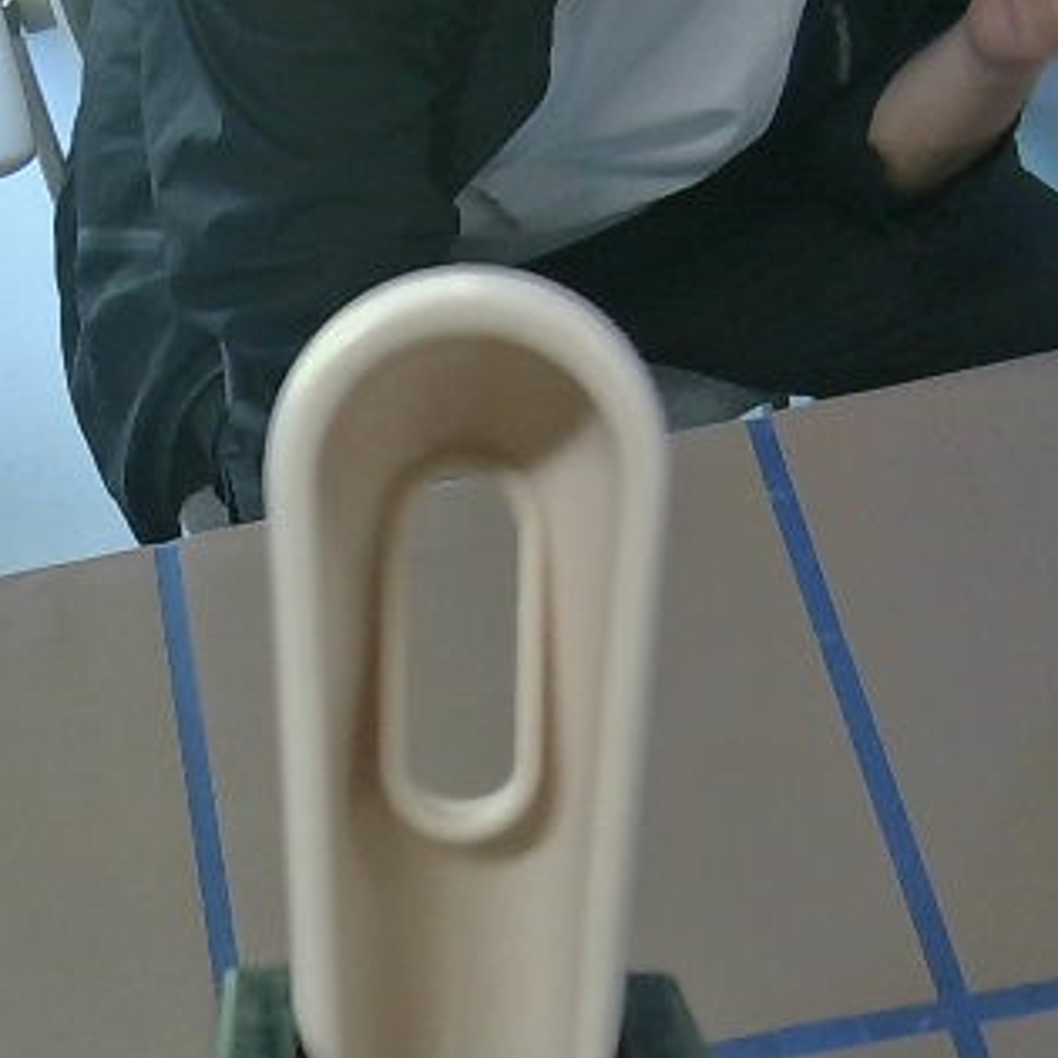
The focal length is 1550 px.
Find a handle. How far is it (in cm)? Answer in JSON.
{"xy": [461, 921], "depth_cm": 14.4}
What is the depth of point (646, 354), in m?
1.027
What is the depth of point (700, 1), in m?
0.849
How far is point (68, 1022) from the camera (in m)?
0.539
